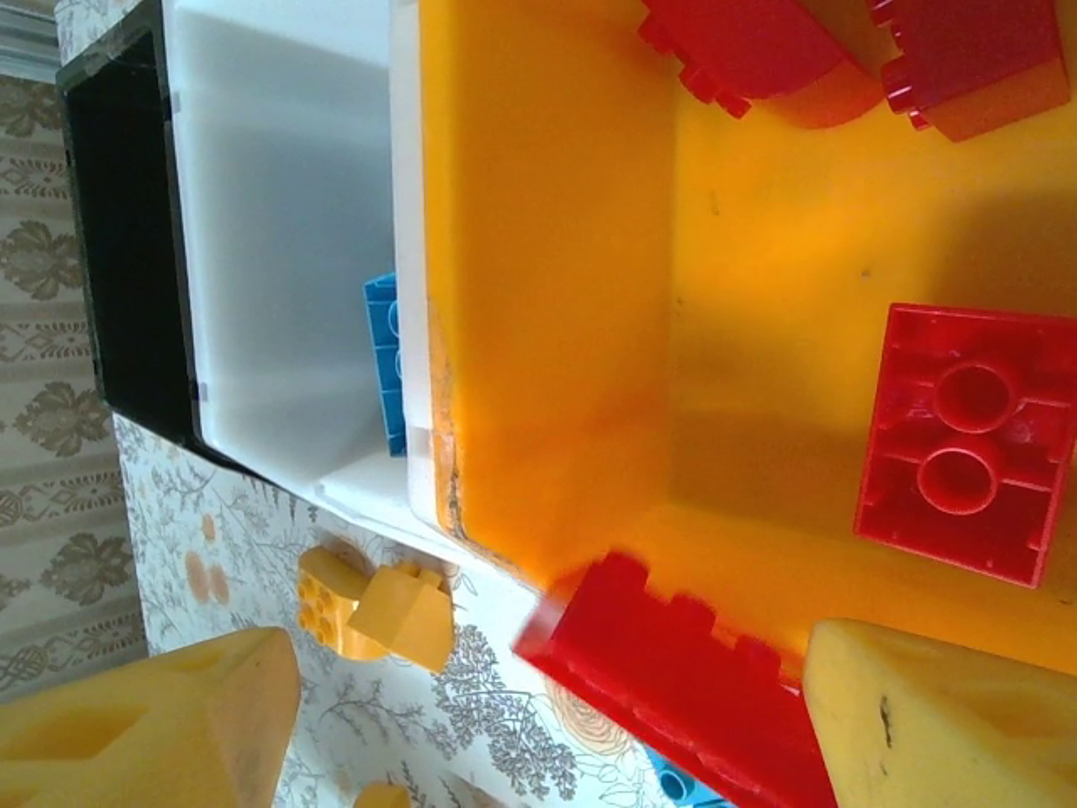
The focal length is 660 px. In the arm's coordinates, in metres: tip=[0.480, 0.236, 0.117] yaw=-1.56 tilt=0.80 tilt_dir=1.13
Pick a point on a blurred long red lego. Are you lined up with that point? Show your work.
Blurred long red lego: pixel (673, 674)
Going straight down, the gripper lands at: (807, 509)
Error right in the image ≈ -0.003 m
Error up in the image ≈ -0.020 m
Image right, in the arm's axes = (cos(yaw), sin(yaw)) = (cos(-1.56), sin(-1.56)) = (0.011, -1.000)
Image up, in the arm's axes = (-sin(yaw), cos(yaw)) = (1.000, 0.011)
Move = error right × image right + error up × image up = -0.003 × (0.011, -1.000) + (-0.020) × (1.000, 0.011) = (-0.020, 0.003) m
Goal = tip + move = (0.480, 0.236) + (-0.020, 0.003) = (0.460, 0.239) m
Distance to move = √((-0.020)² + 0.003²) = 0.02022 m
Lined up (within 0.02 m)? 0.02022 ≥ 0.02, so no
